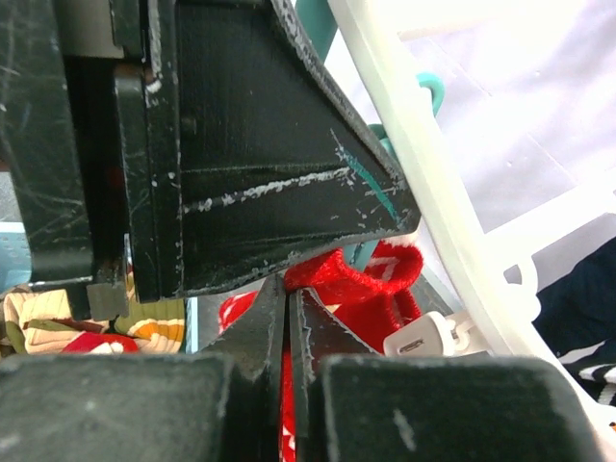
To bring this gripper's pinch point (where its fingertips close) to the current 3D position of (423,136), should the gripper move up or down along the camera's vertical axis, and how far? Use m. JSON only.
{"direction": "up", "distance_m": 0.043}

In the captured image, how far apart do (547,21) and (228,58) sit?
1.395ft

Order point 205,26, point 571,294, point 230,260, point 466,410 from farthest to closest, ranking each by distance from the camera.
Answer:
point 571,294
point 230,260
point 205,26
point 466,410

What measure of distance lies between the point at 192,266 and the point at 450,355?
92 mm

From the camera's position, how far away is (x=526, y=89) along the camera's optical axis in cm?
43.2

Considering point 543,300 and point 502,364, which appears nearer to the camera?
point 502,364

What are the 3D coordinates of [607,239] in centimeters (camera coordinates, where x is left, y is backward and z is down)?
(-29.6, -41.9, 0.8)

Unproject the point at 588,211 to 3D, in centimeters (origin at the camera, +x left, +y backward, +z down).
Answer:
(-9.2, -13.9, -0.6)

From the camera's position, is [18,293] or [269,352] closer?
[269,352]

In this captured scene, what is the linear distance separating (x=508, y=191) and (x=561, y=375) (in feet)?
1.675

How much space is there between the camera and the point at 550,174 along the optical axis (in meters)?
0.451

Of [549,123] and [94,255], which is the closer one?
[94,255]

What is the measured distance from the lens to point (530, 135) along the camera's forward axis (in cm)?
44.8

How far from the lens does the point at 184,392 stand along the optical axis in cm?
3.2

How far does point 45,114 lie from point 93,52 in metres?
0.013

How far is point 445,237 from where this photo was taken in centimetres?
12.0

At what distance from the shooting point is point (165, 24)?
64 millimetres

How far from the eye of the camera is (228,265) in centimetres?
10.1

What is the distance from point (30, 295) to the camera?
0.405 m

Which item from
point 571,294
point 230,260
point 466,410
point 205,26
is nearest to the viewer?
point 466,410

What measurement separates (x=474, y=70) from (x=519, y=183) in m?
0.136

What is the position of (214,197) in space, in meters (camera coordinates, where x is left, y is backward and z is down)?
(0.021, -0.093, -0.007)

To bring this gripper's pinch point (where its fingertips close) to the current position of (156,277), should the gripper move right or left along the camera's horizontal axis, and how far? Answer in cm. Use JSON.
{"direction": "left", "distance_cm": 2.5}

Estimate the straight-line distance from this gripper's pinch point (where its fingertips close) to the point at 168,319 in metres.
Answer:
0.315

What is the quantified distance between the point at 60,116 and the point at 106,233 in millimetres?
26

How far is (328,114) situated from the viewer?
0.326 ft

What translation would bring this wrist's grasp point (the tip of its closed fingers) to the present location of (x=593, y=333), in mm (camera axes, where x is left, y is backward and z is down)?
(-265, -233, 76)
